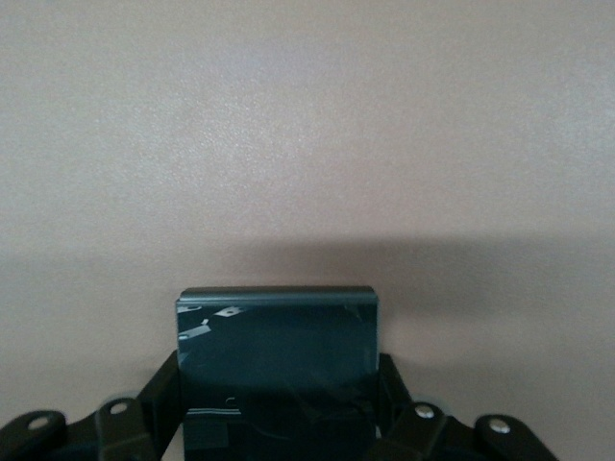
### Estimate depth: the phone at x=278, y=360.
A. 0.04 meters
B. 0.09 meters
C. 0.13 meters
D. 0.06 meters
C.

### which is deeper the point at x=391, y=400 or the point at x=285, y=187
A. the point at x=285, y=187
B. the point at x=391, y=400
A.

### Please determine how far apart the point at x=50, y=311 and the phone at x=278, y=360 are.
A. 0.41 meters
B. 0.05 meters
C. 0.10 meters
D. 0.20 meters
C.

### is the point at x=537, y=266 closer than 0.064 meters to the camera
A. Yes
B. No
B.

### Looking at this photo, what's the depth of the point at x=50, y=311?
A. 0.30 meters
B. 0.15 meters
B.

